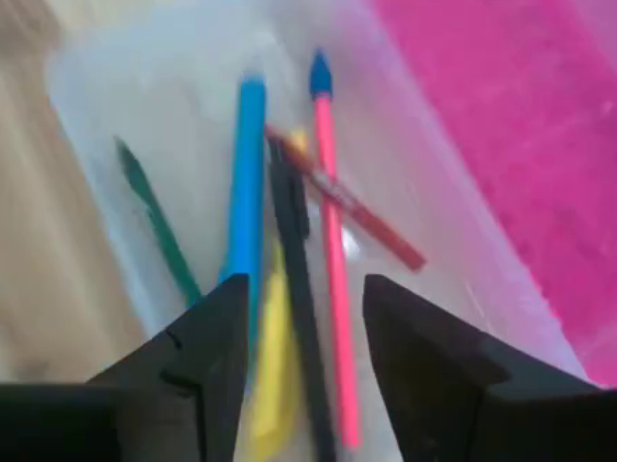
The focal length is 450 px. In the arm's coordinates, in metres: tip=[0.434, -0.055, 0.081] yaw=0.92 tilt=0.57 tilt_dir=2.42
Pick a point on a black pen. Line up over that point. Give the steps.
Black pen: at (293, 267)
Spot straight below the gripper: (281, 299)
Offset right in the picture ~ 0.005 m
Offset up in the picture ~ 0.014 m
Picture right, in the arm's axes = (cos(yaw), sin(yaw)) = (cos(0.92), sin(0.92)) = (0.606, 0.796)
Picture up, in the arm's axes = (-sin(yaw), cos(yaw)) = (-0.796, 0.606)
Move = offset right * picture right + offset up * picture up = 0.005 * (0.606, 0.796) + 0.014 * (-0.796, 0.606) = (-0.008, 0.012) m
New position = tip + move = (0.434, -0.055) + (-0.008, 0.012) = (0.426, -0.043) m
Distance to move = sqrt((-0.008)**2 + 0.012**2) = 0.014 m
Already lined up (within 0.02 m)? 0.014 < 0.02, so yes
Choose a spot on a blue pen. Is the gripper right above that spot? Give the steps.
Blue pen: at (244, 170)
Spot straight below the gripper: (281, 299)
Offset right in the picture ~ -0.015 m
Offset up in the picture ~ 0.055 m
Picture right, in the arm's axes = (cos(yaw), sin(yaw)) = (cos(0.92), sin(0.92)) = (0.606, 0.796)
Picture up, in the arm's axes = (-sin(yaw), cos(yaw)) = (-0.796, 0.606)
Move = offset right * picture right + offset up * picture up = -0.015 * (0.606, 0.796) + 0.055 * (-0.796, 0.606) = (-0.053, 0.021) m
New position = tip + move = (0.434, -0.055) + (-0.053, 0.021) = (0.381, -0.034) m
Distance to move = sqrt((-0.053)**2 + 0.021**2) = 0.057 m
Lined up (within 0.02 m)? 0.057 >= 0.02, so no
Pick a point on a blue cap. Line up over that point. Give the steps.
Blue cap: at (321, 75)
Spot straight below the gripper: (281, 299)
Offset right in the picture ~ 0.019 m
Offset up in the picture ~ 0.101 m
Picture right, in the arm's axes = (cos(yaw), sin(yaw)) = (cos(0.92), sin(0.92)) = (0.606, 0.796)
Picture up, in the arm's axes = (-sin(yaw), cos(yaw)) = (-0.796, 0.606)
Move = offset right * picture right + offset up * picture up = 0.019 * (0.606, 0.796) + 0.101 * (-0.796, 0.606) = (-0.069, 0.076) m
New position = tip + move = (0.434, -0.055) + (-0.069, 0.076) = (0.365, 0.021) m
Distance to move = sqrt((-0.069)**2 + 0.076**2) = 0.103 m
Already lined up (within 0.02 m)? 0.103 >= 0.02, so no
